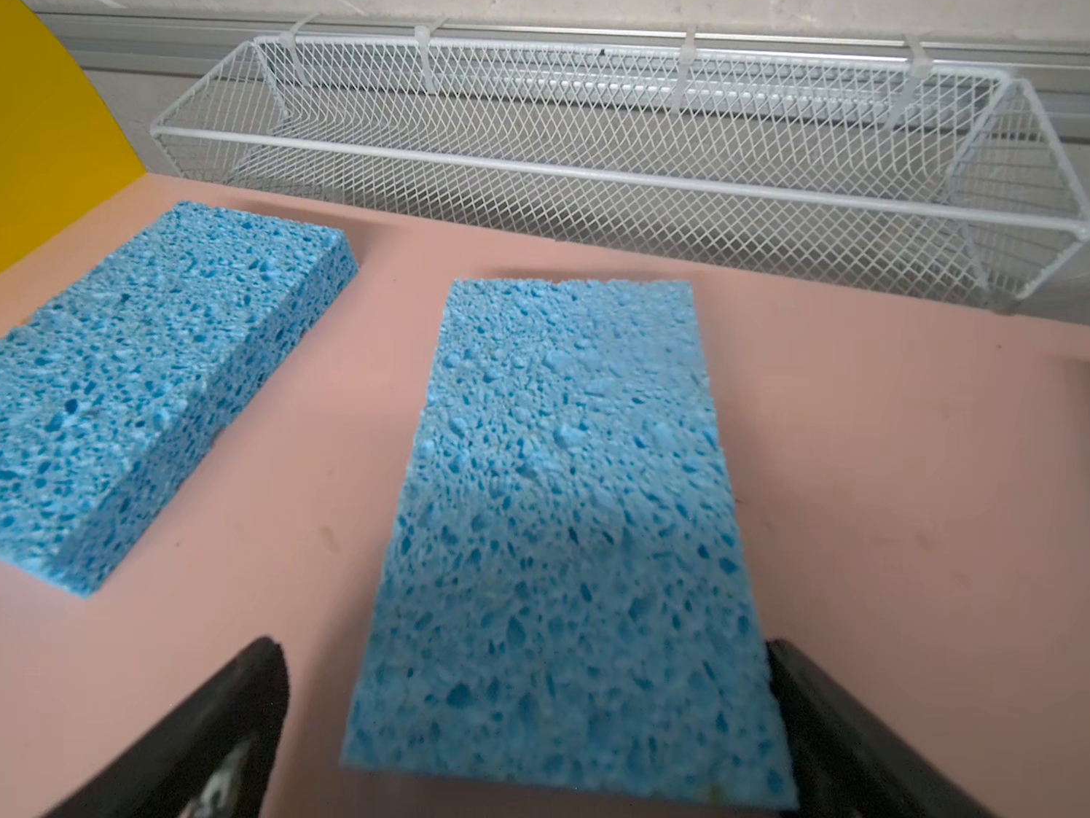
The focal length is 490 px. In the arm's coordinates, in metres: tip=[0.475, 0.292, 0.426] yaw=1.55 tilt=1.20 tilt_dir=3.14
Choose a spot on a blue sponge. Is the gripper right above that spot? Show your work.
Blue sponge: pixel (40, 458)
Spot straight below the gripper: (518, 674)
Offset right in the picture ≈ -0.117 m
Offset up in the picture ≈ 0.043 m
Picture right, in the arm's axes = (cos(yaw), sin(yaw)) = (cos(1.55), sin(1.55)) = (0.021, 1.000)
Picture up, in the arm's axes = (-sin(yaw), cos(yaw)) = (-1.000, 0.021)
Move = offset right × picture right + offset up × picture up = -0.117 × (0.021, 1.000) + 0.043 × (-1.000, 0.021) = (-0.045, -0.116) m
Target = tip + move = (0.475, 0.292) + (-0.045, -0.116) = (0.430, 0.176) m
Length of the move = √((-0.045)² + (-0.116)²) = 0.124 m
Lined up (within 0.02 m)? 0.124 ≥ 0.02, so no
